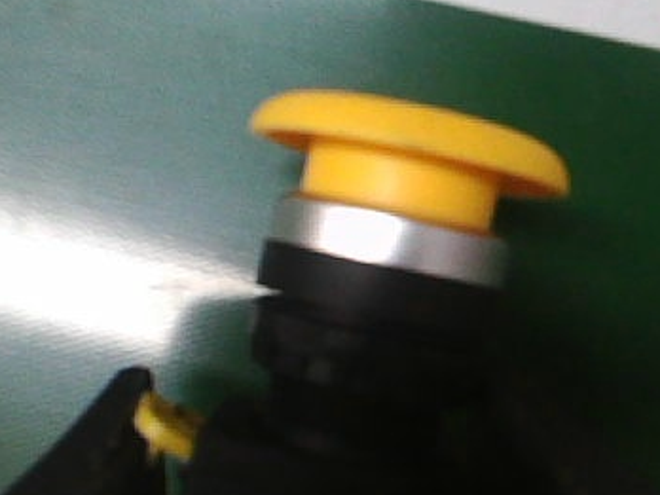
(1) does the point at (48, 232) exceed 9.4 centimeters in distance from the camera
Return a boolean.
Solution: true
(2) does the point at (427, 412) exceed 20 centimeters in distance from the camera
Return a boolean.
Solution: false
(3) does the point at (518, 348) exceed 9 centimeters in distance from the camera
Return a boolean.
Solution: true
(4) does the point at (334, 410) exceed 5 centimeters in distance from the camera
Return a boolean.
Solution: true
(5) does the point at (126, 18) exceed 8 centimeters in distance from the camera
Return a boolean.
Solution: true
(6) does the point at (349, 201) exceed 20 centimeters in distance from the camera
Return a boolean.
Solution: false
